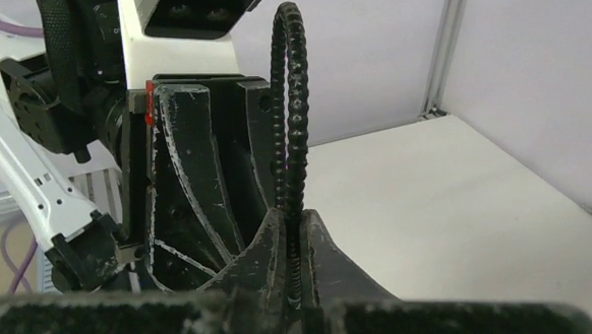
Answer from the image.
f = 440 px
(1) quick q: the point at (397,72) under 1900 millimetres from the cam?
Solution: yes
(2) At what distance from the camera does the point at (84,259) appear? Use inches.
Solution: about 18.6 inches
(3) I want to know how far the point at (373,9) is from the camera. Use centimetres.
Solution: about 85.4 centimetres
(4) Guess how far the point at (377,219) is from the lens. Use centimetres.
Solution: about 72.4 centimetres
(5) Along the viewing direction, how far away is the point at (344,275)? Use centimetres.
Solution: about 8.7 centimetres
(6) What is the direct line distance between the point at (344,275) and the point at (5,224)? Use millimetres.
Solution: about 778 millimetres
